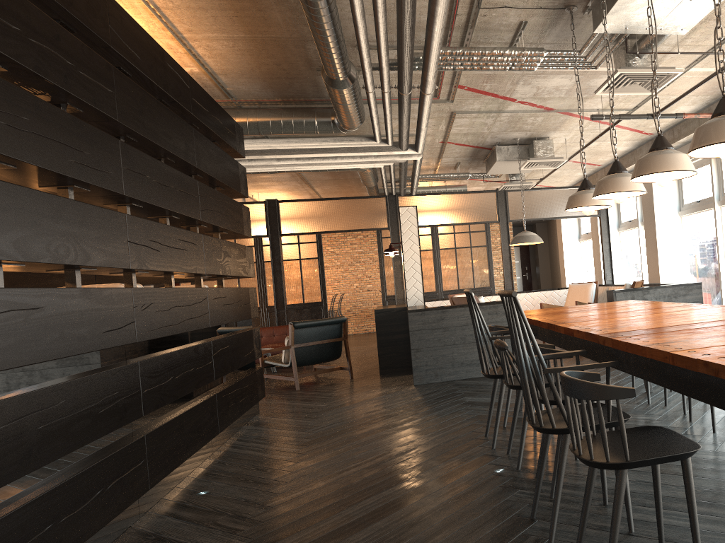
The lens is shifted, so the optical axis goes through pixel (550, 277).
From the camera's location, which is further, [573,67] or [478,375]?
[478,375]

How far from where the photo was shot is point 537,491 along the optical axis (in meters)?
2.62

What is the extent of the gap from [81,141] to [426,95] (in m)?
2.75

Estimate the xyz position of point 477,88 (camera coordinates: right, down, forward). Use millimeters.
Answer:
(-762, -1991, 6206)

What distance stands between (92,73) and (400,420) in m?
3.07

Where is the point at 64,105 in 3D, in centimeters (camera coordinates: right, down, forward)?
(-227, -80, 276)

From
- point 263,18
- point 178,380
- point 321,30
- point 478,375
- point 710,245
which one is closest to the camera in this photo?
point 178,380

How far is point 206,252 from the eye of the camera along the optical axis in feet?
14.1

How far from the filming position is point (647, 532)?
7.85ft

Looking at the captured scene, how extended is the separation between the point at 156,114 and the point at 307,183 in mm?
7356

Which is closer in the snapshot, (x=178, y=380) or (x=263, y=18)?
(x=178, y=380)

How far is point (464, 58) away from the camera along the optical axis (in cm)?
478

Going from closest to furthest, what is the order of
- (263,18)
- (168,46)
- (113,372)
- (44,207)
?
1. (44,207)
2. (113,372)
3. (263,18)
4. (168,46)

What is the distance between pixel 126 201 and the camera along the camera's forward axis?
10.6ft

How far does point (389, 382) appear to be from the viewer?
6742mm

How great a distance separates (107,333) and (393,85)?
3.84m

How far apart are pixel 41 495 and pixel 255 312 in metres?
3.55

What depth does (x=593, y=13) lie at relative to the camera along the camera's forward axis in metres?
4.38

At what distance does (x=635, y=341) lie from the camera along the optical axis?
230cm

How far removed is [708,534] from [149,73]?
13.0 feet

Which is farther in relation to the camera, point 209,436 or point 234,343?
point 234,343

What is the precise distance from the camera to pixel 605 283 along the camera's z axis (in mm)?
11385

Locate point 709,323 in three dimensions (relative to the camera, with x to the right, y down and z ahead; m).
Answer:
(0.75, 0.22, 2.75)
